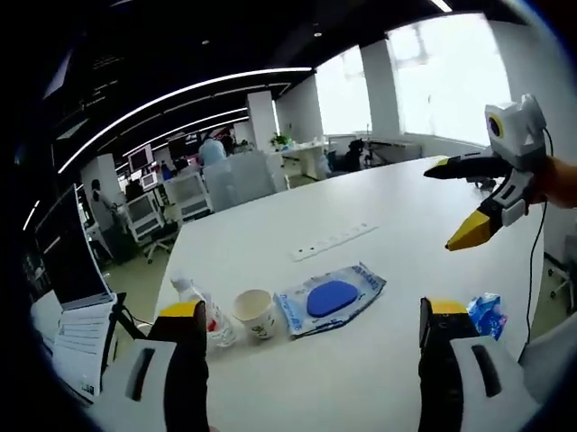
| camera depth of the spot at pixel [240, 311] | 0.297 m. |
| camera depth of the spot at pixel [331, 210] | 0.759 m. |
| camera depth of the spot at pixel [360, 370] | 0.227 m. |
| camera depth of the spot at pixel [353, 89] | 2.901 m. |
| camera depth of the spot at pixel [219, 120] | 5.003 m. |
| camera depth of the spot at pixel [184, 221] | 2.148 m. |
